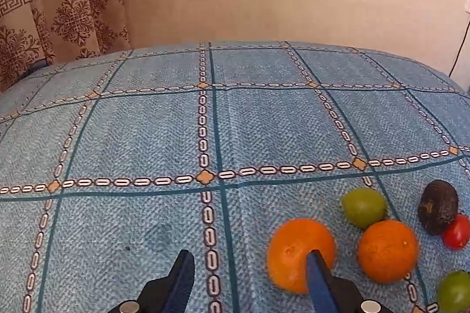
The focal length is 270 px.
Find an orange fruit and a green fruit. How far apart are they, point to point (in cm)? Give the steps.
Orange fruit: pixel (297, 237), depth ≈ 13.1 cm
Green fruit: pixel (365, 208), depth ≈ 16.1 cm
Difference in the image plane ≈ 5.2 cm
Depth difference = 16.1 - 13.1 = 3.0 cm
Distance = sqrt(difference in the image plane^2 + depth difference^2) = sqrt(5.2^2 + 3.0^2) = 6.0 cm
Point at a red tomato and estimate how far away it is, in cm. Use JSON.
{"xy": [457, 235], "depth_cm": 15.2}
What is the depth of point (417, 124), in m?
0.251
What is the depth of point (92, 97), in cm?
25.4
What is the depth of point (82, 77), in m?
0.294
